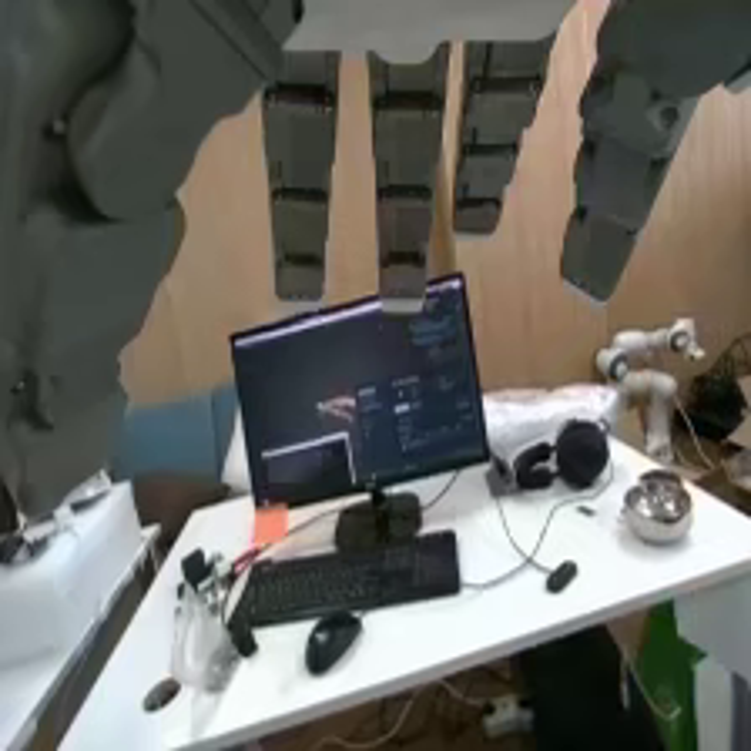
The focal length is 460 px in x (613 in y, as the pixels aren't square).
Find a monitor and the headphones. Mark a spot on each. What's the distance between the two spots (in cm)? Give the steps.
Monitor: at (357, 397), depth: about 103.3 cm
Headphones: at (581, 454), depth: about 100.3 cm
Offset in the image plane: about 50.2 cm
Depth offset = 103.3 - 100.3 = 3.0 cm
Distance = sqrt(offset in the image plane^2 + depth offset^2) = sqrt(50.2^2 + 3.0^2) = 50.3 cm
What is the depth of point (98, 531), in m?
1.080
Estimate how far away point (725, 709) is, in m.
0.946
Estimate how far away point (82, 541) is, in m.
1.007
